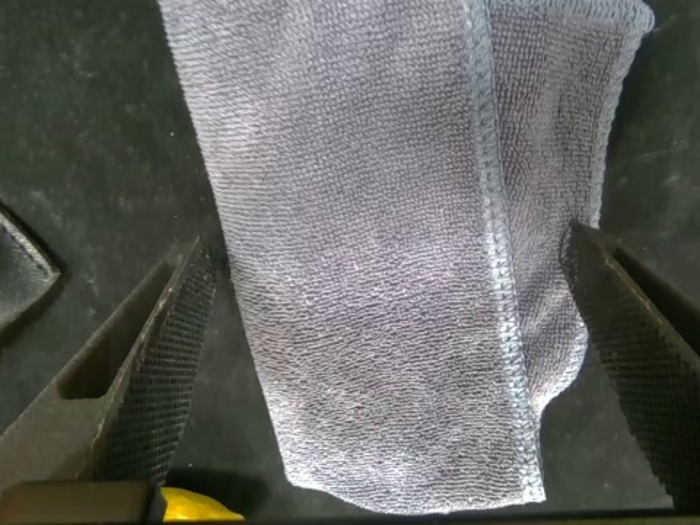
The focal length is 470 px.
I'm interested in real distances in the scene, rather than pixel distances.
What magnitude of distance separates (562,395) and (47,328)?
0.171 m

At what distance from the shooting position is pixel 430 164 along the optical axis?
107mm

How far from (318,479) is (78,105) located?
12.4 cm

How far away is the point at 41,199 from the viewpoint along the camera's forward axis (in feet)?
0.394

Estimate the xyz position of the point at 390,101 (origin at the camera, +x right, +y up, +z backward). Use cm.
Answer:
(0.9, 3.5, -10.2)

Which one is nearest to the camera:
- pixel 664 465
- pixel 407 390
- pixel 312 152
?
pixel 664 465

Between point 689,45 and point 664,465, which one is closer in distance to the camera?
point 664,465

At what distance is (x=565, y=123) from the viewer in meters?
0.112

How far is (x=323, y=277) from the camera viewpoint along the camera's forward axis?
0.120 m

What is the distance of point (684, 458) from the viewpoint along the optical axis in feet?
0.253

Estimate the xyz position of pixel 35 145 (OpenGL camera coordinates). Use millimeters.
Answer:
(-77, 29, -114)

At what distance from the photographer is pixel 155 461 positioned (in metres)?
0.084

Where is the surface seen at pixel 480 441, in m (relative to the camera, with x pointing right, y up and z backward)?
(0.037, -0.050, -0.132)

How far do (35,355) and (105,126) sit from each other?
7.5 cm

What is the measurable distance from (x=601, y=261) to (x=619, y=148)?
48 mm

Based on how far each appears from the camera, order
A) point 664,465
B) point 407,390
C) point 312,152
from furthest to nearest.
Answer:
point 407,390 > point 312,152 > point 664,465

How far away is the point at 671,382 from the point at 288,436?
0.337 feet

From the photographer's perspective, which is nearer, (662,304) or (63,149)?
(662,304)

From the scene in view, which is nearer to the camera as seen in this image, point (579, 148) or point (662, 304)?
point (662, 304)

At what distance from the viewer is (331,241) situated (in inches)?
4.56

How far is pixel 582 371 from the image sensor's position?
0.544 ft

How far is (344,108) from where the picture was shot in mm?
103

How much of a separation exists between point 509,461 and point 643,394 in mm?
55
